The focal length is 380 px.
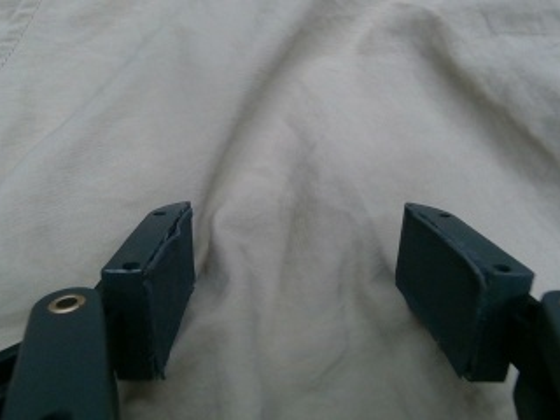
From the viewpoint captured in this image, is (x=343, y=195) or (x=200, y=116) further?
(x=200, y=116)

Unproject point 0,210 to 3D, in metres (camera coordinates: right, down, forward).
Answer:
(-0.076, 0.000, 0.099)

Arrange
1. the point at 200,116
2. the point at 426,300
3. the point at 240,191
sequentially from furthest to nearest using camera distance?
the point at 200,116
the point at 240,191
the point at 426,300

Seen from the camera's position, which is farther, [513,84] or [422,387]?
[513,84]

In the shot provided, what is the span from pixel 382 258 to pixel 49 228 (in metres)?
0.09

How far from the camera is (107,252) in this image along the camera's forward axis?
3.87 inches

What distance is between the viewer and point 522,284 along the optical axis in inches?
2.71

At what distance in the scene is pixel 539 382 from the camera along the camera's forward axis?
2.53 inches

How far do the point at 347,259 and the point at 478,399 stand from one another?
1.66 inches

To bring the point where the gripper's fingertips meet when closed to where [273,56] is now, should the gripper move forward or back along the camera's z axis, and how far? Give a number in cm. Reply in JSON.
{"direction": "forward", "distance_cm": 4.0}

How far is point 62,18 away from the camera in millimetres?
164

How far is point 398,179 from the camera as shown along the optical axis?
118mm

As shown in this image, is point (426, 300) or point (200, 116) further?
point (200, 116)

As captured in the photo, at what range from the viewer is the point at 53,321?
0.06 metres

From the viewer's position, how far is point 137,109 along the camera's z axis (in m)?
0.13

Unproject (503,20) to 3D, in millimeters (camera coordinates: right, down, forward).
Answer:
(98, -84, 172)

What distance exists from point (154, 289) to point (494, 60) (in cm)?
15.1

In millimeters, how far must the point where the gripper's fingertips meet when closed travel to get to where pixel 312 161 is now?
24

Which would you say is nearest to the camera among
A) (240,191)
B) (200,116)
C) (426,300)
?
(426,300)

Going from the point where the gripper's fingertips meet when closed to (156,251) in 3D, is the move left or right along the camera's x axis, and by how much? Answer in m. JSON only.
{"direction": "left", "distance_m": 0.028}

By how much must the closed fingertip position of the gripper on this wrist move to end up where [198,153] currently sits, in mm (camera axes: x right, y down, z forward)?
(-30, -26, 8)

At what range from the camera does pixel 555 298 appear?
0.07 m

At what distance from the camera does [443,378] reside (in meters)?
0.09

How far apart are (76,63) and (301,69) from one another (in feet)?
0.30

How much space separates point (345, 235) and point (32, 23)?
0.549 feet

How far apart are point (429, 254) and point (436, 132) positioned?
0.07 metres

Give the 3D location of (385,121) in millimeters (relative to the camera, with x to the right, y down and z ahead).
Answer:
(37, -31, 134)
